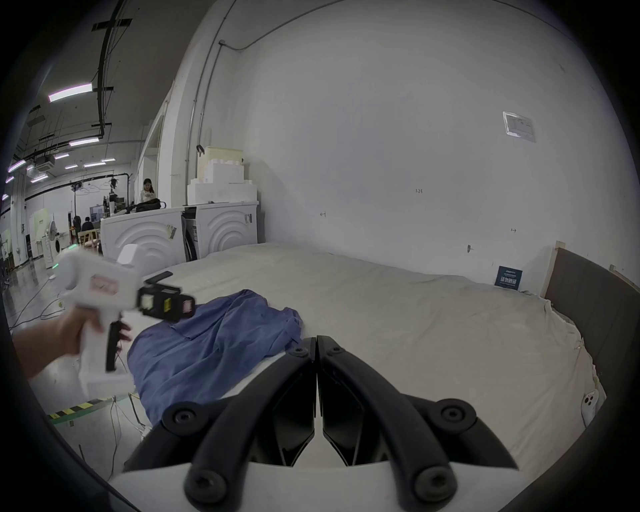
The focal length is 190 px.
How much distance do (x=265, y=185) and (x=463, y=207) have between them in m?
1.541

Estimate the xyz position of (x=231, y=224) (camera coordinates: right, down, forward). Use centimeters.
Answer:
(-68.0, -24.2, 133.4)

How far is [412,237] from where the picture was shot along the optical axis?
103.6 cm

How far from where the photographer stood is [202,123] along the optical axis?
5.004 feet

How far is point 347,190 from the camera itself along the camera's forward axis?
3.932 feet

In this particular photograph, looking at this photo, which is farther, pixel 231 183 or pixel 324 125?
pixel 231 183

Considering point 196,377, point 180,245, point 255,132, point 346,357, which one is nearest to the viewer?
point 346,357

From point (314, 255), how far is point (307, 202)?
44.8 cm

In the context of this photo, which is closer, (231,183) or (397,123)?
(397,123)

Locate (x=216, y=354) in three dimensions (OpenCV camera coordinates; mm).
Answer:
(-239, 224, 355)

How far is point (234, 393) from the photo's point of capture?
0.283 m

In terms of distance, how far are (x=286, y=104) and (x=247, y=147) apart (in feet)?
2.003

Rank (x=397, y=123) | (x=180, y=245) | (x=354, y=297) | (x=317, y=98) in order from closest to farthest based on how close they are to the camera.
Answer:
(x=354, y=297) < (x=397, y=123) < (x=180, y=245) < (x=317, y=98)

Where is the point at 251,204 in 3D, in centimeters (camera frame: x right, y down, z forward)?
(-56.9, -43.5, 147.4)

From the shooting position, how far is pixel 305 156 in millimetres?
1308

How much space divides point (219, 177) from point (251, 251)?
62.3cm

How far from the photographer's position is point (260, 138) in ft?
4.968

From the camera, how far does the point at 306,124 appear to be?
123.5 cm

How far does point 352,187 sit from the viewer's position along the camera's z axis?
46.20 inches

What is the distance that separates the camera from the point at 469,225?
831mm

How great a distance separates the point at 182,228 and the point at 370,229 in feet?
4.010

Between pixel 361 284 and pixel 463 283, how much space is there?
56.5 cm
